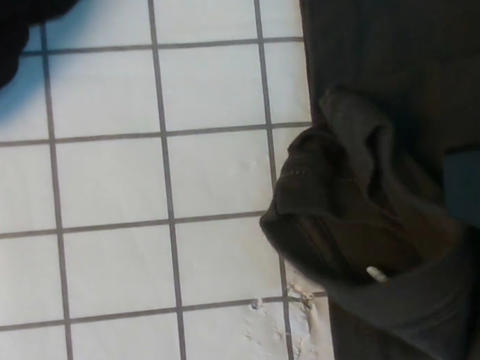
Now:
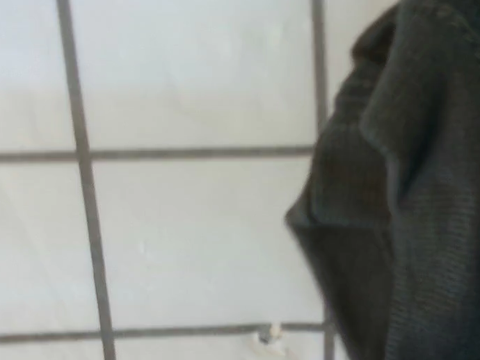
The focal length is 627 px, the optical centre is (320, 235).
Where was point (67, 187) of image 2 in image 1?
[164, 236]
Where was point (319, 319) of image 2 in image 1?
[280, 294]
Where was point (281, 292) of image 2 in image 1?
[262, 282]
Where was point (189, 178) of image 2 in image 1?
[217, 230]
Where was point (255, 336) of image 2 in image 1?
[250, 305]
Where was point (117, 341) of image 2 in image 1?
[184, 312]
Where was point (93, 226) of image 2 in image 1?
[174, 254]
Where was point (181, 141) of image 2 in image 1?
[213, 213]
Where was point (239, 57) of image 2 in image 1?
[238, 176]
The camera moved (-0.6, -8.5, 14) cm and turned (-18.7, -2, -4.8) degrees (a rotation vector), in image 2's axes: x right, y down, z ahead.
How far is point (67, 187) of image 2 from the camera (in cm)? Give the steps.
In image 1: (164, 236)
Lens distortion: small
Without the rotation = (164, 236) rotated by (18.7, 2, 4.8) degrees = (188, 12)
Disparity in y = 12 - 187 = -175 px
Pixels from centre = 12 - 235 = -223 px
Depth = (focal length × move down - pixels from centre × move ahead) / disparity = (627 × (-8.5) - (-223) × 14) / (-175) = (-5329.5 - (-3122)) / (-175) = -2207.5 / (-175) = 12.6 cm
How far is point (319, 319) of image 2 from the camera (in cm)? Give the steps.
In image 1: (280, 294)
Lens distortion: small
Without the rotation = (280, 294) rotated by (18.7, 2, 4.8) degrees = (305, 84)
Disparity in y = 84 - 319 = -235 px
Pixels from centre = 84 - 235 = -151 px
Depth = (focal length × move down - pixels from centre × move ahead) / disparity = (627 × (-8.5) - (-151) × 14) / (-235) = (-5329.5 - (-2114)) / (-235) = -3215.5 / (-235) = 13.7 cm
